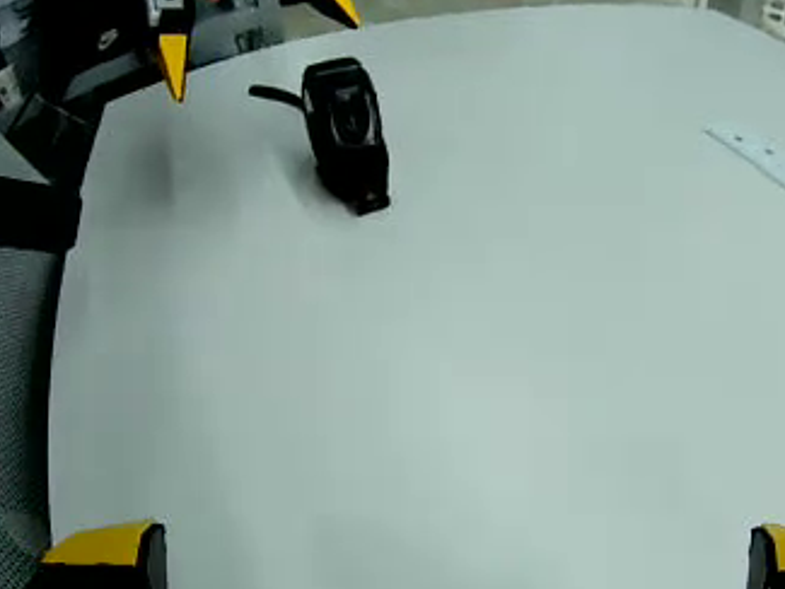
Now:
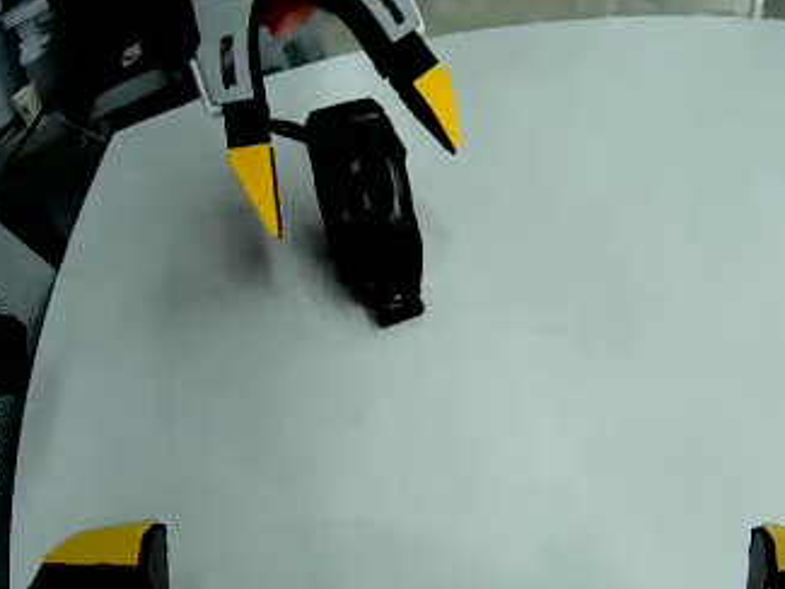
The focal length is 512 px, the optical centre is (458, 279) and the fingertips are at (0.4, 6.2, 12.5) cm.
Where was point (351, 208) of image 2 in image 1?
[339, 129]
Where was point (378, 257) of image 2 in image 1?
[358, 165]
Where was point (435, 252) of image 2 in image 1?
[398, 172]
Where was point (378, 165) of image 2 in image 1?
[359, 99]
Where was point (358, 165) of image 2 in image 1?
[346, 97]
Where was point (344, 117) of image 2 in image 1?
[327, 69]
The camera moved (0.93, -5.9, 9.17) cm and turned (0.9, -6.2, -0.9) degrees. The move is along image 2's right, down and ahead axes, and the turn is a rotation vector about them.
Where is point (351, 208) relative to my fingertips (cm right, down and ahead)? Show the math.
Match in image 1: (339, 129)
Lens distortion: too large to triangulate
Estimated depth ~ 23.4 cm
Right of the camera = (x - centre x) * depth / focal length = (351 - 458) * 23.4 / 512 = -4.9 cm
Down from the camera = (y - centre y) * depth / focal length = (208 - 279) * 23.4 / 512 = -3.2 cm
Offset = (right, down, depth) - fingertips = (-4.9, -3.2, 23.4) - (0.4, 6.2, 12.5) = (-5.3, -9.4, 10.9) cm
Would the fingertips close on that exact spot? no
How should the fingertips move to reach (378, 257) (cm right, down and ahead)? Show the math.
Match in image 1: (358, 165)
Lens distortion: small
With the camera's turn undone = (358, 165) rotated by (-0.9, 6.2, 0.9) degrees = (416, 174)
Parallax in y = 174 - 257 = -83 px
Pixels from centre = 174 - 279 = -105 px
Depth = (focal length * move down - pixels from centre * move ahead) / parallax = (512 * (-5.9) - (-105) * 9.17) / (-83) = (-3020.8 - (-962.85)) / (-83) = -2057.95 / (-83) = 24.8 cm
Right of the camera = (x - centre x) * depth / focal length = (378 - 458) * 24.8 / 512 = -3.9 cm
Down from the camera = (y - centre y) * depth / focal length = (257 - 279) * 24.8 / 512 = -1.1 cm
Offset = (right, down, depth) - fingertips = (-3.9, -1.1, 24.8) - (0.4, 6.2, 12.5) = (-4.3, -7.3, 12.3) cm
Would the fingertips close on that exact spot? no
